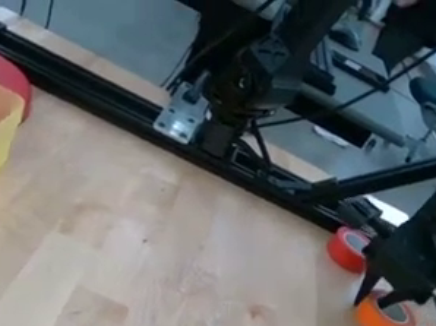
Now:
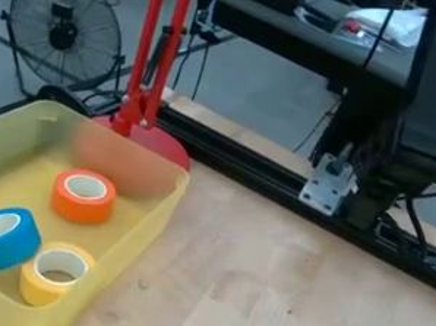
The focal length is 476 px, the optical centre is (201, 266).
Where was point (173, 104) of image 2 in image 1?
[12, 27]
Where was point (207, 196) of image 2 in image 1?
[54, 127]
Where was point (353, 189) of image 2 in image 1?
[207, 116]
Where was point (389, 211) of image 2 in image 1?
[243, 137]
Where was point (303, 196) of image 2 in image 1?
[158, 125]
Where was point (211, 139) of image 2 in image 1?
[57, 66]
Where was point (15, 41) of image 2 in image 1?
out of view
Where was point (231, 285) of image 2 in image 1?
[82, 218]
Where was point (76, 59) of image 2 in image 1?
out of view
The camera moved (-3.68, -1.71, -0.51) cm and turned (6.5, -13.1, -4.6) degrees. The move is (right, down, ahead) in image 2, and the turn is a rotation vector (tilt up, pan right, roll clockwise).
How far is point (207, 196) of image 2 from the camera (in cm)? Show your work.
Same point in image 1: (54, 127)
Lens distortion: small
Without the rotation = (54, 127) rotated by (-6.5, 13.1, 4.6) degrees = (178, 182)
Disparity in x = 178 - 207 = -29 px
Pixels from centre = 178 - 201 = -23 px
Depth = (focal length × move right - pixels from centre × move ahead) / disparity = (476 × (-3.68) - (-23) × (-0.51)) / (-29) = (-1751.68 - 11.73) / (-29) = -1763.41 / (-29) = 60.8 cm
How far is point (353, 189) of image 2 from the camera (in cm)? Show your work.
Same point in image 1: (207, 116)
Lens distortion: small
Without the rotation = (207, 116) rotated by (-6.5, 13.1, 4.6) degrees = (326, 175)
Disparity in x = 326 - 353 = -27 px
Pixels from centre = 326 - 201 = 125 px
Depth = (focal length × move right - pixels from centre × move ahead) / disparity = (476 × (-3.68) - 125 × (-0.51)) / (-27) = (-1751.68 - (-63.75)) / (-27) = -1687.93 / (-27) = 62.5 cm
